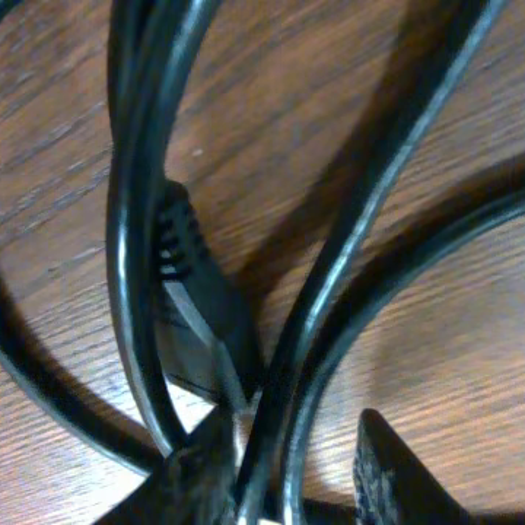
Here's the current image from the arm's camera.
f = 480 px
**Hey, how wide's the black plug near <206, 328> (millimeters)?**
Roughly 14 mm.

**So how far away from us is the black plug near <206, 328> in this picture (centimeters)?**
Roughly 7.8 cm.

